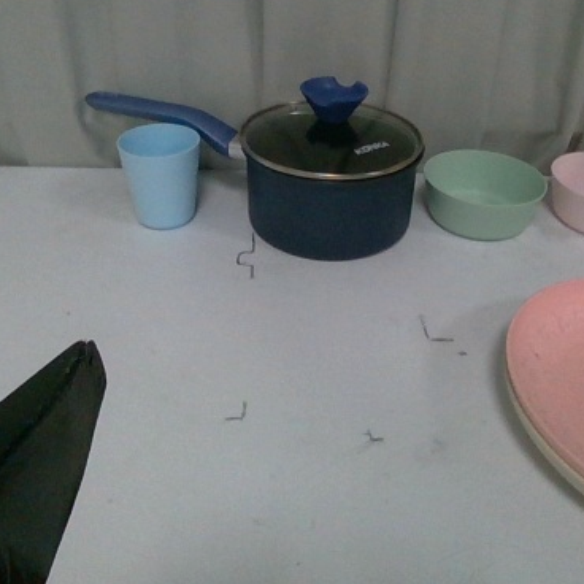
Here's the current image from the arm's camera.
Q: How far in front of the tool tip does the pink plate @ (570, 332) sit along the approach axis, ignoring sideways offset? Report lengths in meters. A rough figure will do. Use a full sentence.
A: Measured along the approach axis, the fingertips are short of the pink plate by 0.29m.
Q: From the jaws, how far left or right is the pink plate? Report lengths in meters. A rough figure will do. Use a full sentence.
A: The left-right offset of the pink plate with respect to the end effector is 0.20m to the right.
